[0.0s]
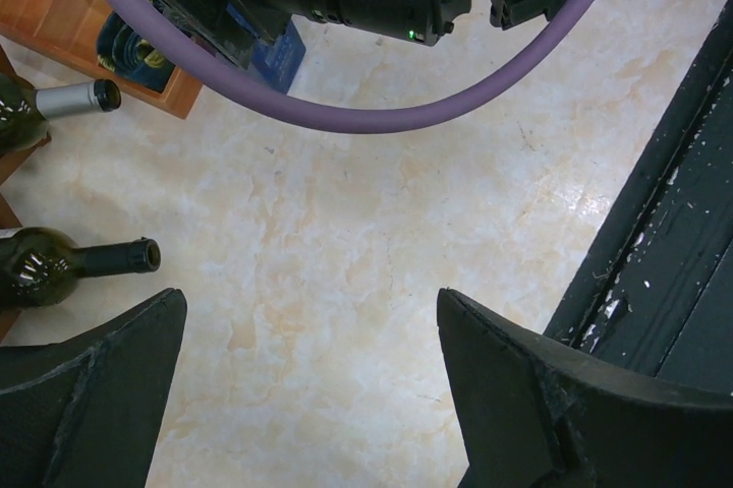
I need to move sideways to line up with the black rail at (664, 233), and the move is 314 millimeters to the right.
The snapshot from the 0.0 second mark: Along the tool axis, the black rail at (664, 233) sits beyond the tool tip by 173 millimeters.
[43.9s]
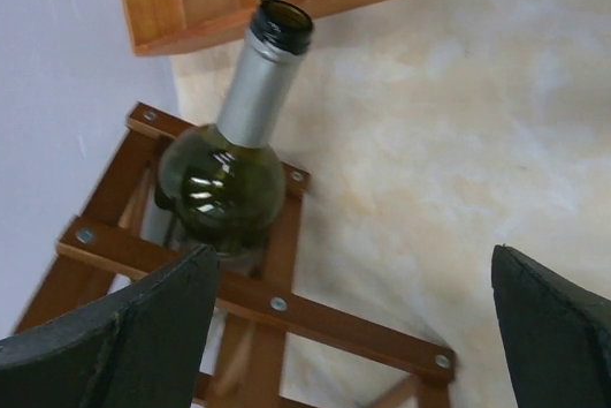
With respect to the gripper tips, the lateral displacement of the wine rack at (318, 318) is 20 millimeters to the left.
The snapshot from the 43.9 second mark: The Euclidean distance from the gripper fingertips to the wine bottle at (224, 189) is 138 millimeters.
